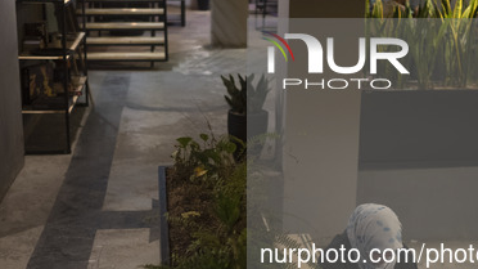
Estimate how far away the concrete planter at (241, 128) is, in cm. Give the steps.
Endpoints: (227, 125), (267, 125)
True size ≈ 28.4 cm
Size in the image = 267 − 227 = 40 px
Focal length ≈ 770 px
Distance from the camera = focal length × true size ÷ size in the image = 770 × 28.4 ÷ 40 = 546.7 cm
